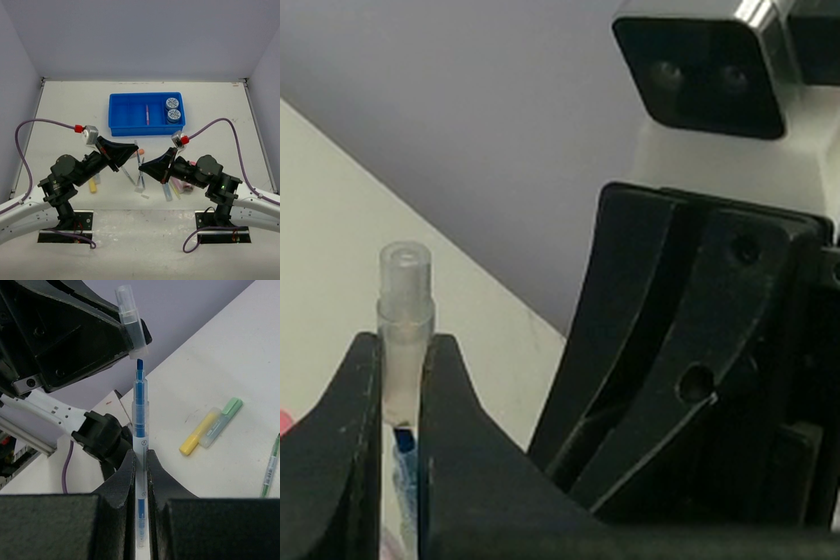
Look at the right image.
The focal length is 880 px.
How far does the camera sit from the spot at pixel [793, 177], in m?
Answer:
Estimated at 0.224 meters.
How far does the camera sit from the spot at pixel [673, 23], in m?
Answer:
Estimated at 0.212 meters.
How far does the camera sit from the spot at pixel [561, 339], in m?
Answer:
Estimated at 0.799 meters.
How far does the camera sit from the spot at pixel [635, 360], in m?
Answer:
Estimated at 0.219 meters.
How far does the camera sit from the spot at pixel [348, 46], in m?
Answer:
Estimated at 0.822 meters.
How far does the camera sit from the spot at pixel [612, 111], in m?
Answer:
Estimated at 0.765 meters.
